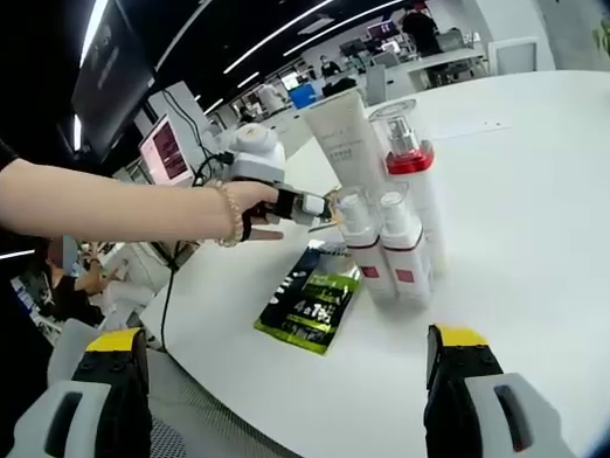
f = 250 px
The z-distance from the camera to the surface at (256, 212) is 12.3in.
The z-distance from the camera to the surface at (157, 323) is 16.2in.
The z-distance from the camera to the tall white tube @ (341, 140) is 7.8in.
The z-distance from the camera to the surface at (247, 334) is 11.4in.
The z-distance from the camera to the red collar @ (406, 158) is 6.9in.
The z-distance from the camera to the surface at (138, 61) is 16.0in.
